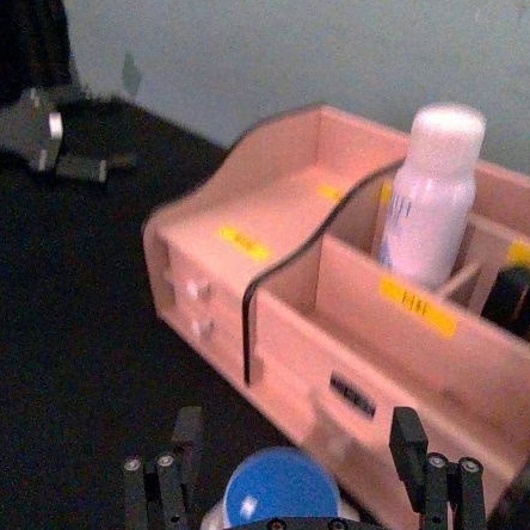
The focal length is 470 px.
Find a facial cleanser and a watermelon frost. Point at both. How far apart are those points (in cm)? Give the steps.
Facial cleanser: at (433, 196), depth ≈ 24.3 cm
Watermelon frost: at (278, 494), depth ≈ 21.8 cm
Gap across the image ≈ 16.4 cm
Depth gap = 24.3 − 21.8 = 2.5 cm
Straight-line distance = √(gap across the image² + depth gap²) = √(16.4² + 2.5²) = 16.6 cm
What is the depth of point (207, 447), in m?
0.300
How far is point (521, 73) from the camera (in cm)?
36.4
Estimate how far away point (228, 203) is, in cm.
37.6
